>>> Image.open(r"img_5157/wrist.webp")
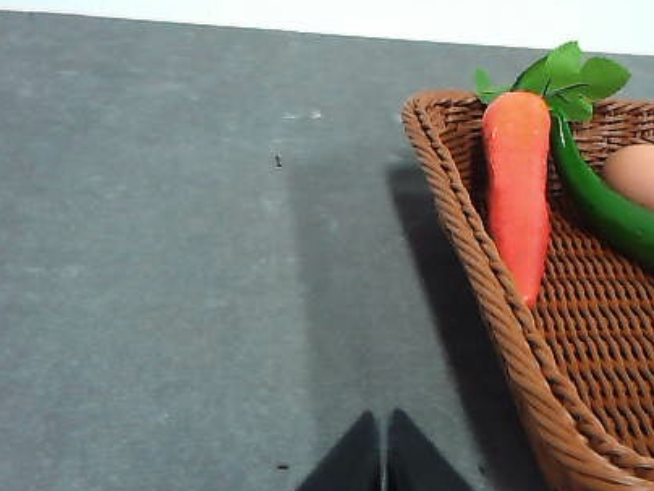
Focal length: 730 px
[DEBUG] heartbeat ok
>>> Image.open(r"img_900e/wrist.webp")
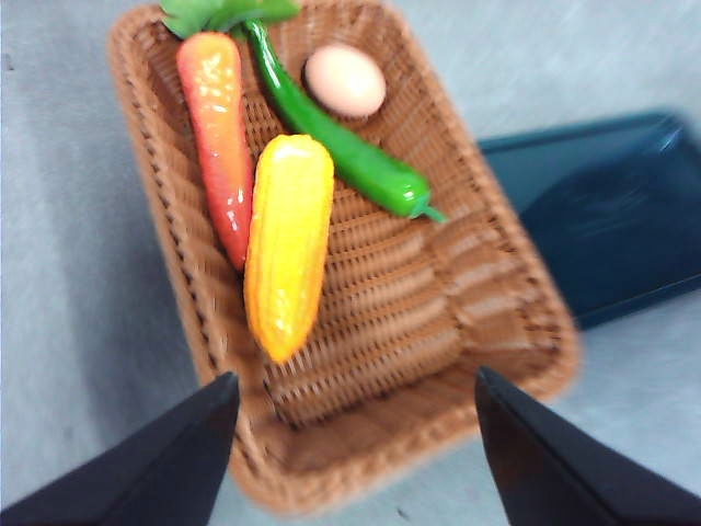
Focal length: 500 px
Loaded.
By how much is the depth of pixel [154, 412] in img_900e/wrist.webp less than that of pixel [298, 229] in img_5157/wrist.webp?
138 mm
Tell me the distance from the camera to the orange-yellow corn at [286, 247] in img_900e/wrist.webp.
around 272 mm
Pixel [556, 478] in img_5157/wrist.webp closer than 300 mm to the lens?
yes
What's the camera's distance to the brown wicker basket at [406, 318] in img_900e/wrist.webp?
around 323 mm
